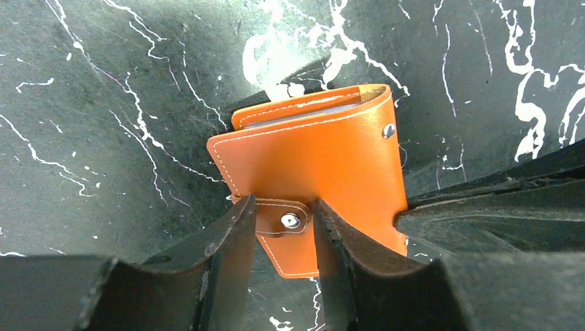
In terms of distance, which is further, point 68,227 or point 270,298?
point 270,298

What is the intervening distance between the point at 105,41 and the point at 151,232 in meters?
0.091

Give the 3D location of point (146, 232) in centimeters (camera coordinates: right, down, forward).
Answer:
(-7.2, 3.3, 15.2)

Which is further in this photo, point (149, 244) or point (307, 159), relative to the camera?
point (149, 244)

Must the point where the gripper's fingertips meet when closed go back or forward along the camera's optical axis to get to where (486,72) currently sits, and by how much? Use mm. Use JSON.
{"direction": "forward", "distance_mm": 20}

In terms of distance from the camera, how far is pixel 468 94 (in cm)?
17.2

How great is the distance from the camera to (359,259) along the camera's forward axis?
0.074 meters

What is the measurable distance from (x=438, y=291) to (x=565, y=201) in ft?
0.312

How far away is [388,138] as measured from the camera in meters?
0.121

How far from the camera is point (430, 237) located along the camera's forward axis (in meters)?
0.140

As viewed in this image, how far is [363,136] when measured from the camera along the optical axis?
0.119 m

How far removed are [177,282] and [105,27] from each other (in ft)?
0.354

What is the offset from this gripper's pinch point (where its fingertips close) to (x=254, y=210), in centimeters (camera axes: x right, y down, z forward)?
(-1.2, 0.1, -1.6)

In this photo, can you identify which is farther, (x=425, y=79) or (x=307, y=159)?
(x=425, y=79)

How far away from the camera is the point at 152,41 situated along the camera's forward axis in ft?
0.381

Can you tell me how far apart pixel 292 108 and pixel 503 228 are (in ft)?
0.316

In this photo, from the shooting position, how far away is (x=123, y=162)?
0.438 ft

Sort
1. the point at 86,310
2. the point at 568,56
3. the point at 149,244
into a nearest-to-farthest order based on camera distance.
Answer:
the point at 86,310 → the point at 149,244 → the point at 568,56

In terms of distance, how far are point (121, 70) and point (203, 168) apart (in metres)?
0.054

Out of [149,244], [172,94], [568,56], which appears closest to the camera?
[172,94]

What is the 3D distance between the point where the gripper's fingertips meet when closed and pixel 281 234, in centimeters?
1.6

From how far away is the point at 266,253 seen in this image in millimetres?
181

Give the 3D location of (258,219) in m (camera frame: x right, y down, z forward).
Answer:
(-0.014, 0.025, 0.149)

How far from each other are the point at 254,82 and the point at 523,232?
12.2 cm

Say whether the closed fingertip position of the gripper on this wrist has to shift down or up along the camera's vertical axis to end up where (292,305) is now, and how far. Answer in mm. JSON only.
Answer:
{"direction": "down", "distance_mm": 79}

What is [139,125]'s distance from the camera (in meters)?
0.128

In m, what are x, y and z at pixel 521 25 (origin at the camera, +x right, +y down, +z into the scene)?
(0.129, -0.079, 0.162)
